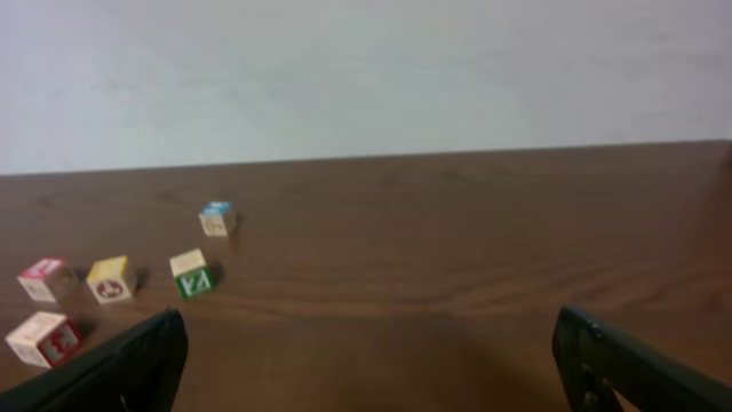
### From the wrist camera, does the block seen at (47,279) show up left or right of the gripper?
Left

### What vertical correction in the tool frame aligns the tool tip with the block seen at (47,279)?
Down: 144 mm

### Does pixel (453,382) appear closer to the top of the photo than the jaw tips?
No

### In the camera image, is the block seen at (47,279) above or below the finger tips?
Above

